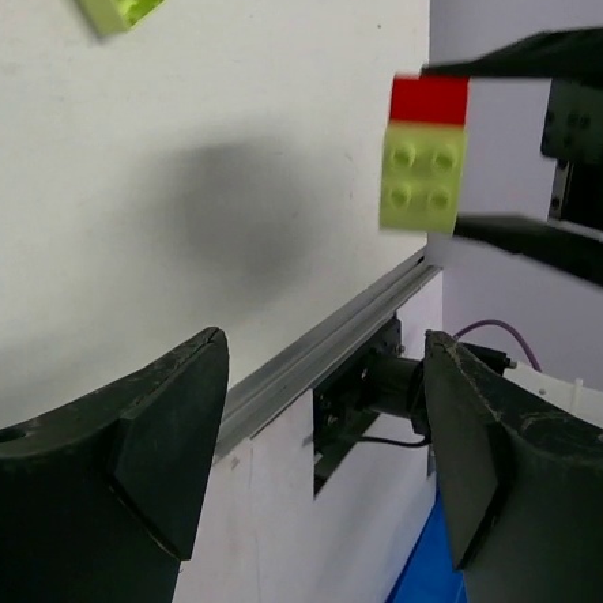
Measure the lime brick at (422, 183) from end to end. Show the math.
Actual span ≈ 4.2 cm
Edges: (419, 230), (426, 124)
Span in the image = √((426 − 419)² + (230 − 124)²) = 106 px
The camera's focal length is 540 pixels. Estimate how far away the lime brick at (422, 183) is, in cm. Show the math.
Distance from the camera = focal length × actual span ÷ span in the image = 540 × 4.2 ÷ 106 = 21.4 cm
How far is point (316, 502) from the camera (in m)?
0.522
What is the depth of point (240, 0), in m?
0.338
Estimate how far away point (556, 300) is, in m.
0.742
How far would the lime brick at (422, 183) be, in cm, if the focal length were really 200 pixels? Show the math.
Distance from the camera = focal length × actual span ÷ span in the image = 200 × 4.2 ÷ 106 = 7.9 cm
